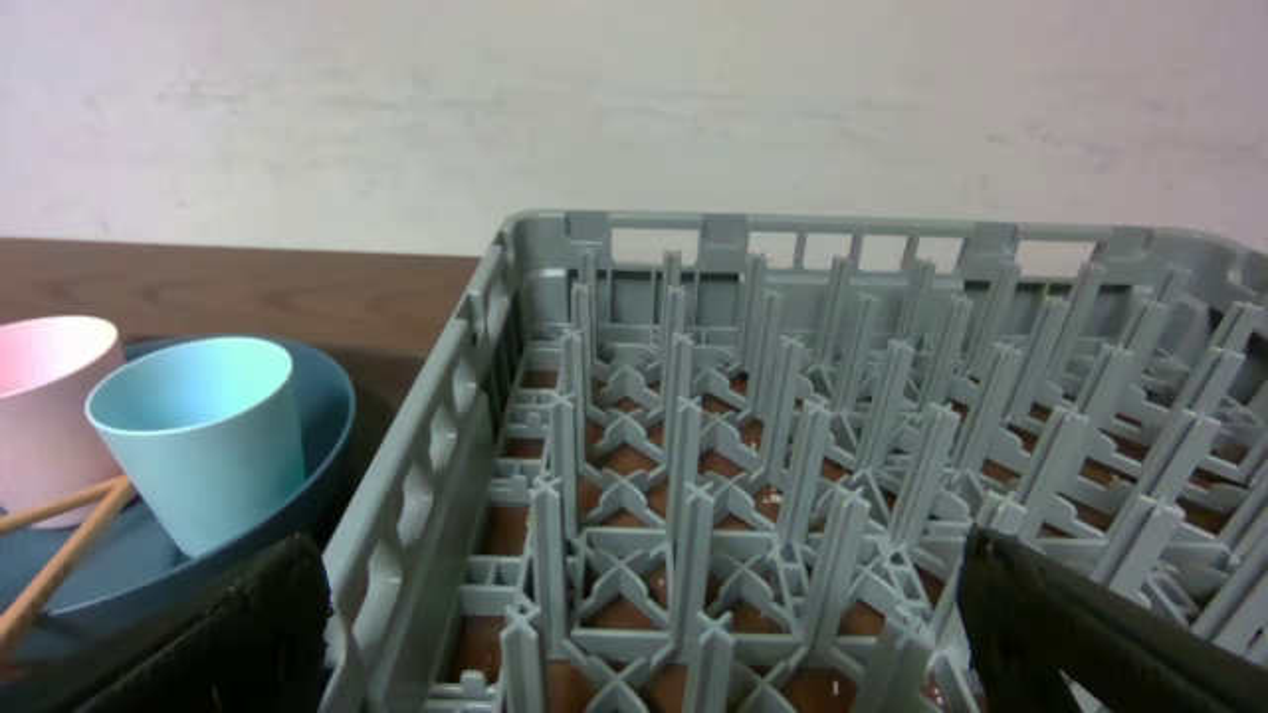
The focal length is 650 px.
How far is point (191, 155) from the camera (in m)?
0.592
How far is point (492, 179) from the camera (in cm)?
58.4
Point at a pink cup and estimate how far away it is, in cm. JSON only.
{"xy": [60, 349], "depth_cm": 31.2}
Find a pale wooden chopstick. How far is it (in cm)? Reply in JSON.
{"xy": [90, 533], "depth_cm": 24.9}
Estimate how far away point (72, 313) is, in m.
0.506
